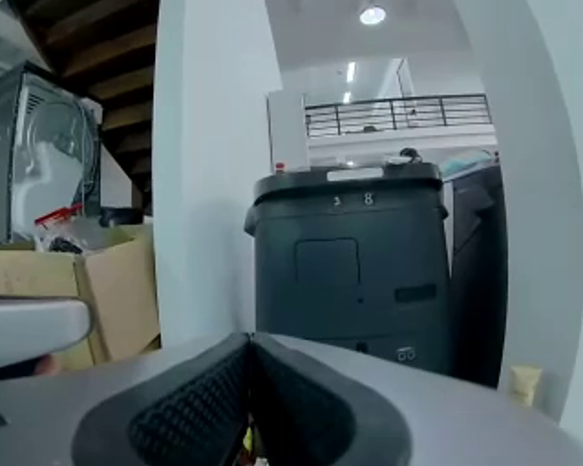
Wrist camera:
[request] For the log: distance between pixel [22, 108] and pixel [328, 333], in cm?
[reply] 148 centimeters.
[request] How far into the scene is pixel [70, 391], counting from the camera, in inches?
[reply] 2 inches.
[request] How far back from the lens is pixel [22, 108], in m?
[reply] 0.79 meters.
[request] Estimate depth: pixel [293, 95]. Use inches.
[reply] 74 inches.
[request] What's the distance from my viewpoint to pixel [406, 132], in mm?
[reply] 5231 millimeters.
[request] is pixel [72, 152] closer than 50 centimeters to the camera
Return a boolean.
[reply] False
